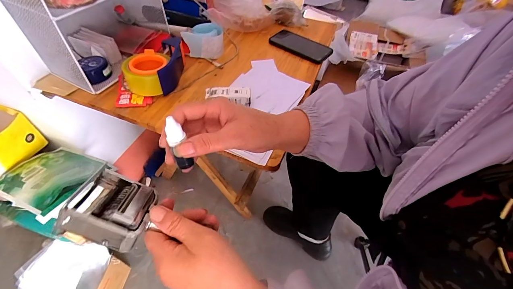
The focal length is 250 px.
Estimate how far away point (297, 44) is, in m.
0.649
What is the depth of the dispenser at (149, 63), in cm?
53.9
